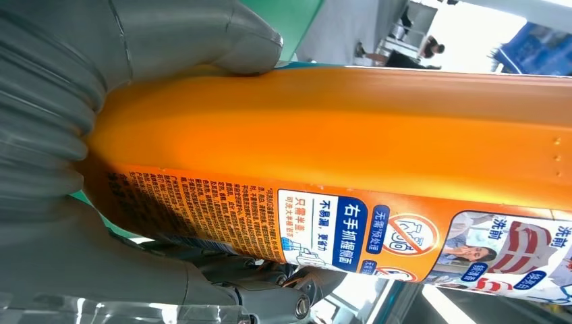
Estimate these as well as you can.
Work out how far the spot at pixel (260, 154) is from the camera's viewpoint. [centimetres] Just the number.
8.3
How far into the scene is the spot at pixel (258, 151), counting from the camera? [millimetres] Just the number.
83
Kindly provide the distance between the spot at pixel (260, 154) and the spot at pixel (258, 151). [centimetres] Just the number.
0.1
